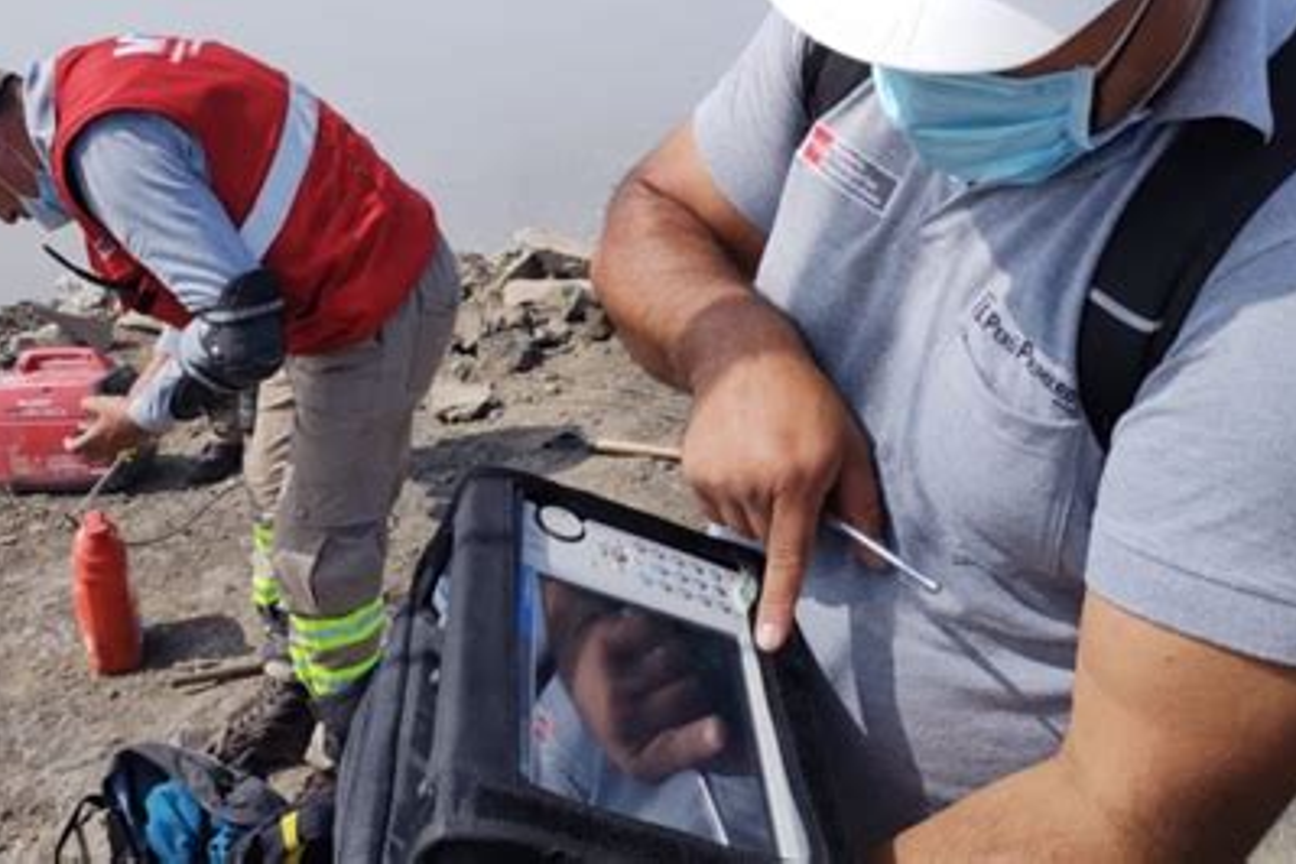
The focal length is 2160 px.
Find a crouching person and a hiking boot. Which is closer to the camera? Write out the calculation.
Crouching person: at (241, 310), depth: about 358.3 cm
Hiking boot: at (267, 729), depth: about 400.0 cm
Comparison: 358.3 < 400.0
Answer: crouching person
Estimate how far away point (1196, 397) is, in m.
2.131
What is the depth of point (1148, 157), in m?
2.204
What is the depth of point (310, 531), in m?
3.909
